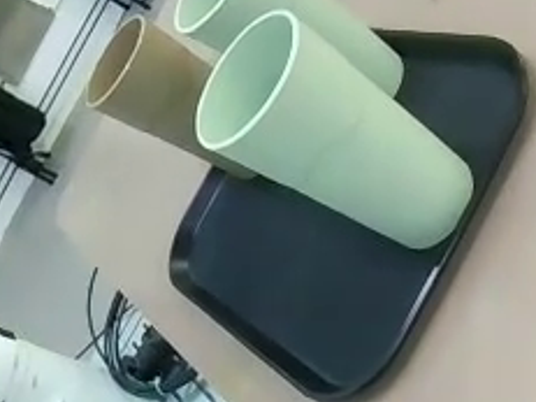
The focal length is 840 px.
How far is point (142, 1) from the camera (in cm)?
425.1
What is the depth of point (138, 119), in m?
0.661
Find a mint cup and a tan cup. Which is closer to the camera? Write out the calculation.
Mint cup: pixel (286, 108), depth ≈ 41.9 cm
Tan cup: pixel (147, 84), depth ≈ 63.3 cm
Compare the depths: 41.9 < 63.3
Closer to the camera: mint cup
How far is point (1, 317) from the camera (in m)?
4.017
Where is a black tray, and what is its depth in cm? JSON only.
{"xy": [312, 289], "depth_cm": 59.7}
